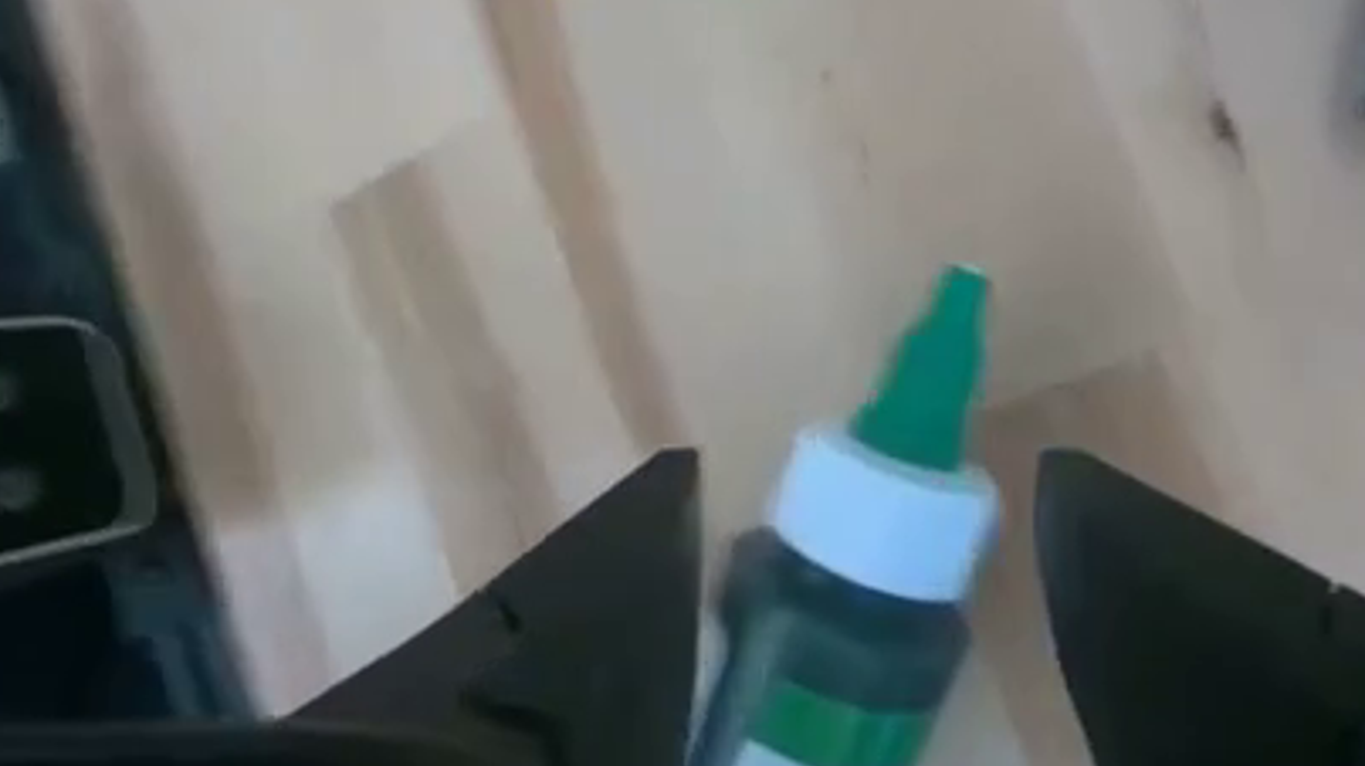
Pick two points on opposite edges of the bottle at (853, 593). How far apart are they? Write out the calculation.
Actual size ≈ 3.0 cm
Edges: (731, 567), (966, 618)
Size in pixels = sqrt((966 - 731)^2 + (618 - 567)^2) = 240 px
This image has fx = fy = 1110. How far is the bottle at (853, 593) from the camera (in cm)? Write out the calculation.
Depth = focal length * actual size / size in pixels = 1110 * 3.0 / 240 = 13.9 cm
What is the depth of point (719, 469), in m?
0.17
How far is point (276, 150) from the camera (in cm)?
20.5
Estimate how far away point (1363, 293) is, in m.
0.14
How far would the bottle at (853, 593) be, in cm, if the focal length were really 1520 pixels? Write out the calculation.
Depth = focal length * actual size / size in pixels = 1520 * 3.0 / 240 = 19.0 cm
